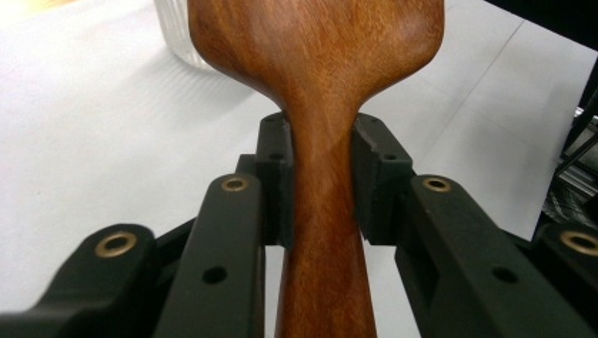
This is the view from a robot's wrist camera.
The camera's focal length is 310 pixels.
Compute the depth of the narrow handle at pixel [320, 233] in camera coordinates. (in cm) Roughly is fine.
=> 8
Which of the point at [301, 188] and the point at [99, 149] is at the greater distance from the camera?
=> point at [99, 149]
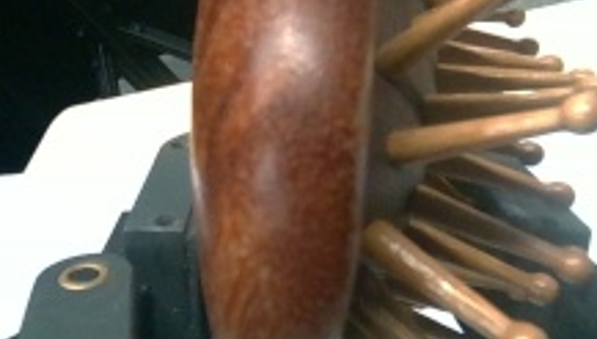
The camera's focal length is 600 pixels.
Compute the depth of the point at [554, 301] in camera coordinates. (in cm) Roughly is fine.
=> 8
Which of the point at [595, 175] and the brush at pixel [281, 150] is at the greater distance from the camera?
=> point at [595, 175]
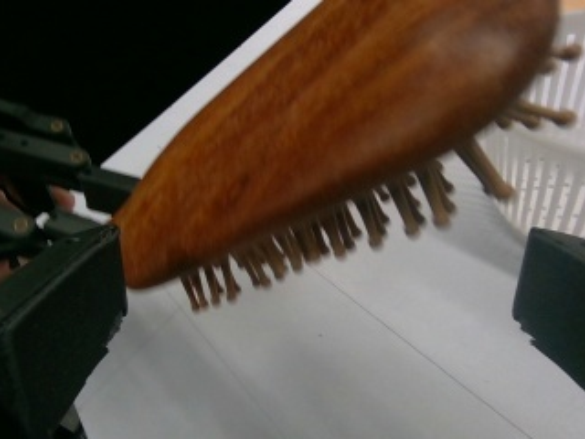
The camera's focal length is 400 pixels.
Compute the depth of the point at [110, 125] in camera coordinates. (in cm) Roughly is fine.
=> 113
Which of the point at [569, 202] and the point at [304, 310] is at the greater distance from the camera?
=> point at [304, 310]
